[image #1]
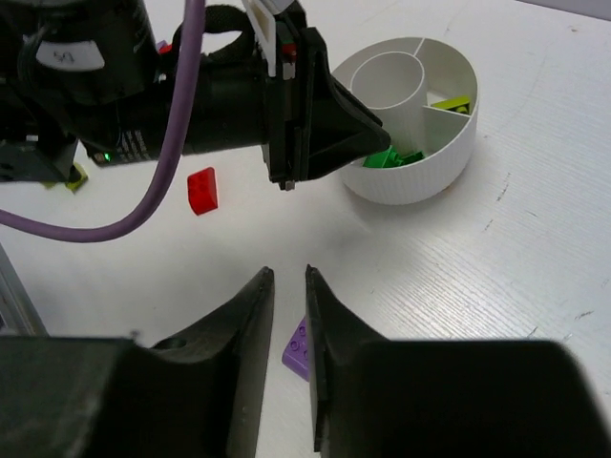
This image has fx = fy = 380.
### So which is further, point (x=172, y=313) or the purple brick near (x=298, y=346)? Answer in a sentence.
Point (x=172, y=313), it's more distant.

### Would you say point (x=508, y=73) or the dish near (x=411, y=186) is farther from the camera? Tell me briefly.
Point (x=508, y=73).

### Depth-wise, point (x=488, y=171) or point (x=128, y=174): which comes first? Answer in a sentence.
Point (x=488, y=171) is closest.

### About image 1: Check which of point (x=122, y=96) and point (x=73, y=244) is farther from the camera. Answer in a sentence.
Point (x=73, y=244) is the more distant one.

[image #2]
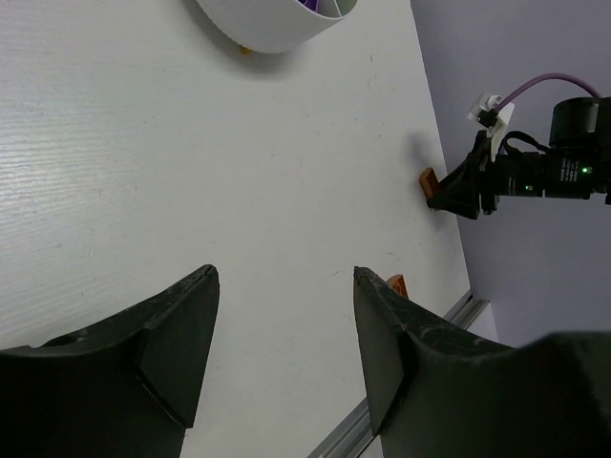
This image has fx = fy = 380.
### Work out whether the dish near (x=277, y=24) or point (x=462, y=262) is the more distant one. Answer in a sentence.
Point (x=462, y=262) is the more distant one.

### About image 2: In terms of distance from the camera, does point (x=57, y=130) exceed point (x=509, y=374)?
yes

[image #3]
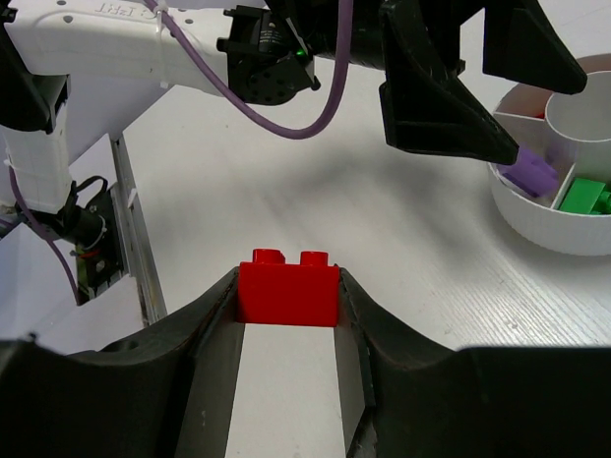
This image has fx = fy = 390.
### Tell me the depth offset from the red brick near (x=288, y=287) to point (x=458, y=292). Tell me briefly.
Something like 23.9 cm.

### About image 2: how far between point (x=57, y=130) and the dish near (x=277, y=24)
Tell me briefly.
approx 18.1 cm

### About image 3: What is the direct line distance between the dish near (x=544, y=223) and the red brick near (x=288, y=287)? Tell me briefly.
approx 24.6 cm

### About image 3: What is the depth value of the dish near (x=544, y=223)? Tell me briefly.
28.6 cm from the camera.

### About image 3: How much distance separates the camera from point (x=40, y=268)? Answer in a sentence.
I'd estimate 74.5 cm.

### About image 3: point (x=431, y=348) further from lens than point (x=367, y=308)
no

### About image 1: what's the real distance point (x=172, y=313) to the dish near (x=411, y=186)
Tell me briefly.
30.9 cm or so.

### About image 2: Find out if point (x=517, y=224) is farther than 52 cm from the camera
yes

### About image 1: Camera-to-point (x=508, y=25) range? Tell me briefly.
Maybe 43.3 cm.

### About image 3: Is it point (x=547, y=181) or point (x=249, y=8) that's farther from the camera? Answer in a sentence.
That would be point (x=249, y=8).

